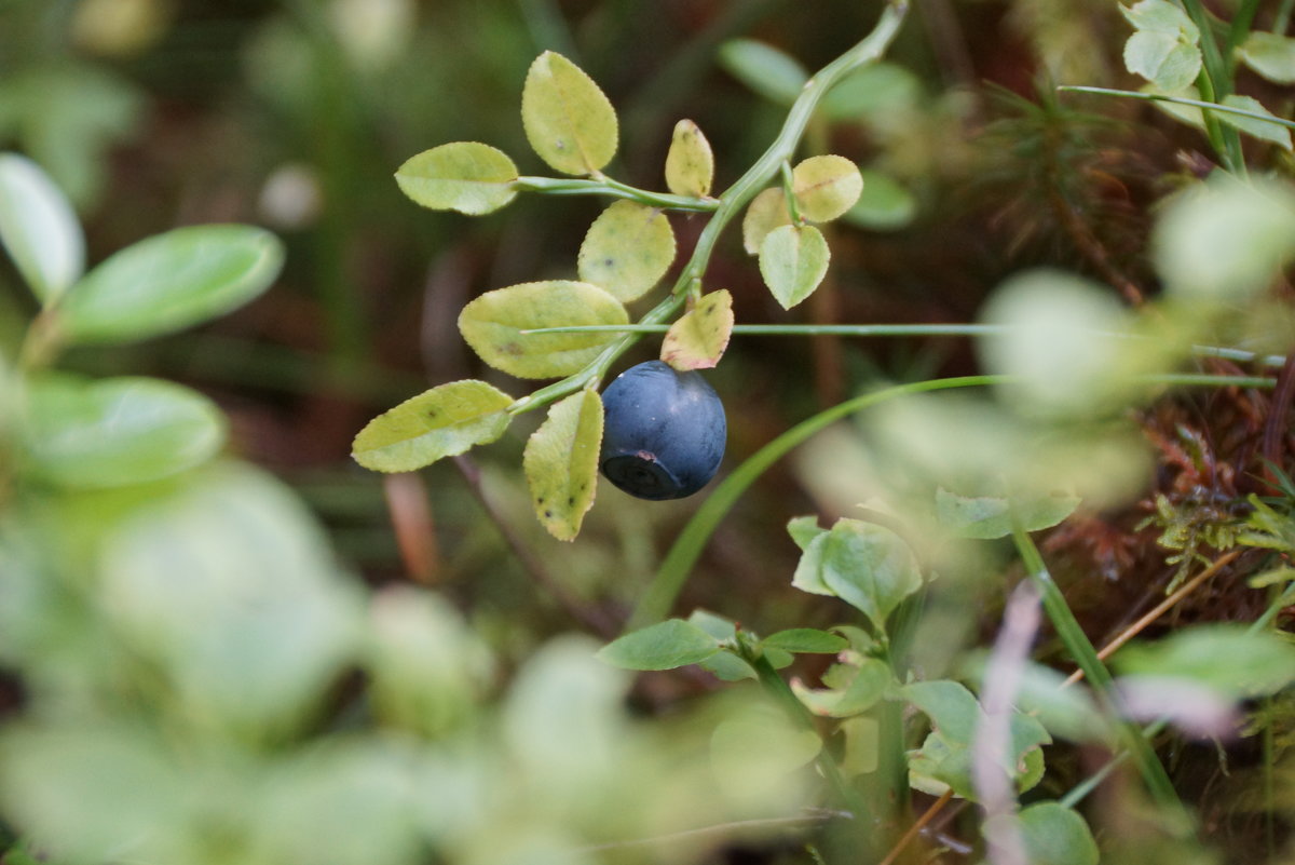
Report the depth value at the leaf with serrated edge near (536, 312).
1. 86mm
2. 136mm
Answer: 1
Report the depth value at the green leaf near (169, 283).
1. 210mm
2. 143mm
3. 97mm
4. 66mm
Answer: 3
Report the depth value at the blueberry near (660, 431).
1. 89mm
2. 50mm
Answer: 1
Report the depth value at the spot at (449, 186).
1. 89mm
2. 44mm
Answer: 1
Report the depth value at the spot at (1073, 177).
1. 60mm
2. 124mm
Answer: 2
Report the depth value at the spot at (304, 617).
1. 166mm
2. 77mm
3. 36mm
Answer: 2
